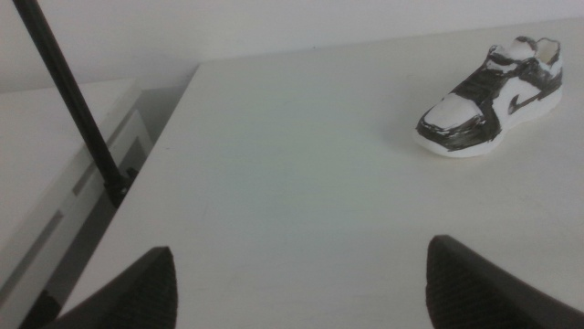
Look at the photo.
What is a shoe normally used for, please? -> Wearing on the foot
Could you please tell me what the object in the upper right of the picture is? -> It is a black and white shoe that looks like a sneaker.
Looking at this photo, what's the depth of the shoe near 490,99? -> About 34.9 centimeters.
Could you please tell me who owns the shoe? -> I'm sorry, but I can't tell from the photo who owns the shoe.
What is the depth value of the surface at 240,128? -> About 46.8 centimeters.
